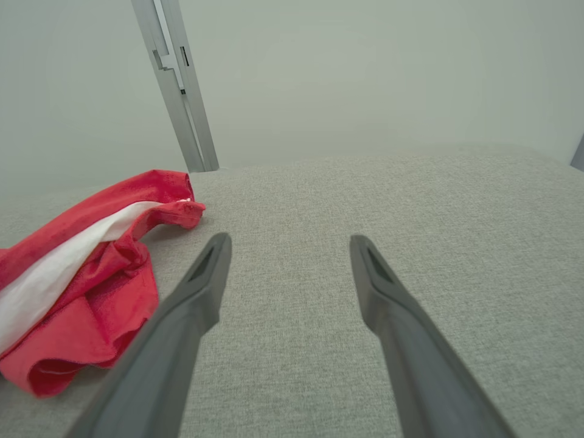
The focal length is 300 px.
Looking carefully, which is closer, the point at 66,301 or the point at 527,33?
the point at 66,301

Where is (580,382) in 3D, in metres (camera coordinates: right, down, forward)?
(0.151, 0.086, 0.154)

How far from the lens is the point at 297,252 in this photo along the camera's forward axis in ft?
0.80

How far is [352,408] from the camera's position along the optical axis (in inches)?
6.06

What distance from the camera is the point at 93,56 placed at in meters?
0.56

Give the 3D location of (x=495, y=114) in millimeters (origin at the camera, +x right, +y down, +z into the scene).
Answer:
(474, -243, 703)

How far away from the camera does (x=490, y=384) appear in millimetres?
158

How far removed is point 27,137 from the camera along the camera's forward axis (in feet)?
2.05

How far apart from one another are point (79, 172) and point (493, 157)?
81.6cm

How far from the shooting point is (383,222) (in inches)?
10.66

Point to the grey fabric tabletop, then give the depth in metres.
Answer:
(437,201), 0.293 metres

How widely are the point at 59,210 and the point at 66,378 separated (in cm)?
26.5

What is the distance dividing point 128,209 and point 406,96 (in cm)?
62.9

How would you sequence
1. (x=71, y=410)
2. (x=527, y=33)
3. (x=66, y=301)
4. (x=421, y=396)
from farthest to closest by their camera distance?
(x=527, y=33) → (x=66, y=301) → (x=71, y=410) → (x=421, y=396)

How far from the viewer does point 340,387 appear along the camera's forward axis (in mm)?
162

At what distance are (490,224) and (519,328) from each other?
105 millimetres

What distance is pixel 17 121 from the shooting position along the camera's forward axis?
23.82 inches

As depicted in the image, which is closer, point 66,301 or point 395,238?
point 66,301
